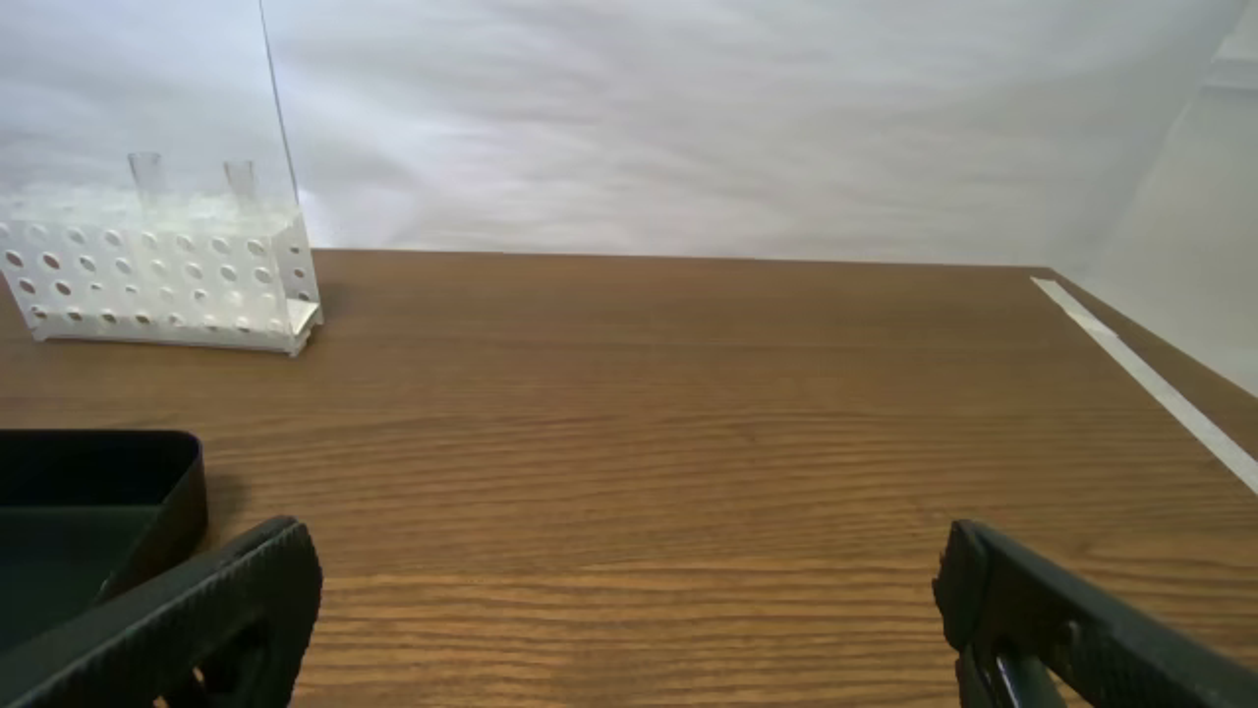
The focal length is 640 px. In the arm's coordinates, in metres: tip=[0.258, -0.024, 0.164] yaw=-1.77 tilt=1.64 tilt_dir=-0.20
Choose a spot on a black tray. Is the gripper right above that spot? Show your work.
Black tray: pixel (103, 488)
Spot straight below the gripper: below the picture
Offset right in the picture ≈ -0.255 m
Offset up in the picture ≈ 0.148 m
Picture right, in the arm's axes = (cos(yaw), sin(yaw)) = (cos(-1.77), sin(-1.77)) = (-0.198, -0.980)
Picture up, in the arm's axes = (-sin(yaw), cos(yaw)) = (0.980, -0.198)
Move = offset right × picture right + offset up × picture up = -0.255 × (-0.198, -0.980) + 0.148 × (0.980, -0.198) = (0.196, 0.221) m
Goal = tip + move = (0.258, -0.024) + (0.196, 0.221) = (0.454, 0.197) m
Length of the move = √(0.196² + 0.221²) = 0.295 m
Lined up (within 0.02 m)? 0.295 ≥ 0.02, so no
